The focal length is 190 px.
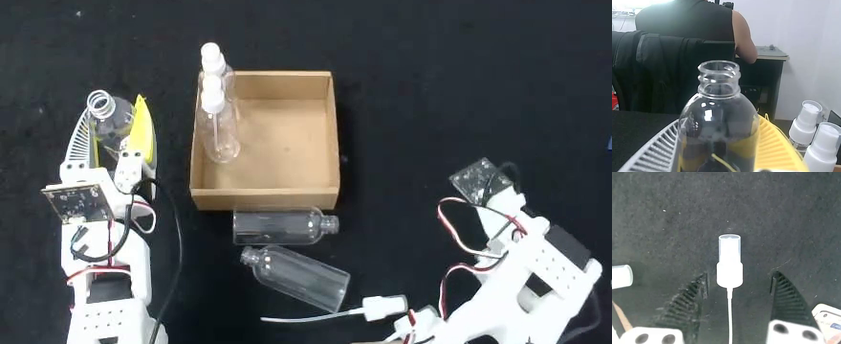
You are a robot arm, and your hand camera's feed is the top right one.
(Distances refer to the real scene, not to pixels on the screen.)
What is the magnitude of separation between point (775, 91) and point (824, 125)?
1680mm

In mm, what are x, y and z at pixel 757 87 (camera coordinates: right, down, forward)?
(268, 13, 1730)

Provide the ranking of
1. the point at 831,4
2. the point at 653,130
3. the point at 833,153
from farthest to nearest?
the point at 831,4 → the point at 653,130 → the point at 833,153

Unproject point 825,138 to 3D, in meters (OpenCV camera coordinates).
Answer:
(0.072, 0.038, 0.146)

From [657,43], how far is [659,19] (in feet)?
0.612

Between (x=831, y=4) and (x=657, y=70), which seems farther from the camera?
(x=831, y=4)

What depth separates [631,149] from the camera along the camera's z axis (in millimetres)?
328

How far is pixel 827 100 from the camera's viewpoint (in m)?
1.526

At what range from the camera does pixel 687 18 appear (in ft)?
2.369

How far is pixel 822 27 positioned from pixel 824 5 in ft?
0.554

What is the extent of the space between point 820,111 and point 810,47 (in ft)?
5.564

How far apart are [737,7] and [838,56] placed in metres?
0.920

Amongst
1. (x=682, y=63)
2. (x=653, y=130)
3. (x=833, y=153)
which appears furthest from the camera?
(x=682, y=63)

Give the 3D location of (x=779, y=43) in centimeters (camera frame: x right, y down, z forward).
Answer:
(47.9, -38.5, 178.6)

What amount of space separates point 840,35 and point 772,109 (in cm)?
80.5

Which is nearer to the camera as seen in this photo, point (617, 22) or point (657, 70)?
point (657, 70)

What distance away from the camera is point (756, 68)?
1.722 meters

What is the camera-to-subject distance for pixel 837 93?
1393mm

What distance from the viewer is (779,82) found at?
1.774 m

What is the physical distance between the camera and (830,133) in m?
0.146

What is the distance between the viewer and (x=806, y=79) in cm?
177.3

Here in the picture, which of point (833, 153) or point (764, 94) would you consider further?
point (764, 94)

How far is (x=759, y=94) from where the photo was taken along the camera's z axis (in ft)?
5.727
